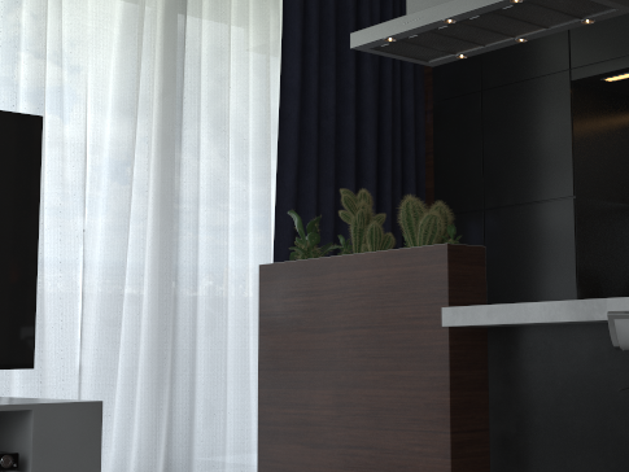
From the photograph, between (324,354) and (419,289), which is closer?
(419,289)

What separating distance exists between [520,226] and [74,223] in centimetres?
205

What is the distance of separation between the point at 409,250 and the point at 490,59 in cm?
215

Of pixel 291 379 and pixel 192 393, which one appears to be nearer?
pixel 291 379

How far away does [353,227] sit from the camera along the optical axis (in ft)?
13.4

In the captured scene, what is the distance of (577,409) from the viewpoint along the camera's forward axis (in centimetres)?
340

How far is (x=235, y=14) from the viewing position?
540 centimetres

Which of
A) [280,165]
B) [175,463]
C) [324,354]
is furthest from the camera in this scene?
[280,165]

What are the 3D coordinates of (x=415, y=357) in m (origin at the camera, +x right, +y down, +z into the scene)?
(0.33, 0.39, 3.71)

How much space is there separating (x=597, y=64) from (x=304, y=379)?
2066mm

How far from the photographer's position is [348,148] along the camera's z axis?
18.4 ft

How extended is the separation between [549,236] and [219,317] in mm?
1550

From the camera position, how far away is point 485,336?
3702mm

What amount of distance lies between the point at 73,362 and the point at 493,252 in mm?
2043

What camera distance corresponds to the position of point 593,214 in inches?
206

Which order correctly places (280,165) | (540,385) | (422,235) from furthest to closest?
(280,165) > (422,235) > (540,385)

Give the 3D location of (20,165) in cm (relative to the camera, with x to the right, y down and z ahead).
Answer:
(-80, -20, 324)

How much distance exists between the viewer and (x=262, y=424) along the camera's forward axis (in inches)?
171

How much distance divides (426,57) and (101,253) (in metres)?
1.58

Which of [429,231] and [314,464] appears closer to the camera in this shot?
[429,231]

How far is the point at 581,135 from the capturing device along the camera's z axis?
17.2 ft

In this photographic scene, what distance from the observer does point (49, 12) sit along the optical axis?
4.81 metres

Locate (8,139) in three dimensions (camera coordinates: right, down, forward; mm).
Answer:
(-833, -267, 3230)
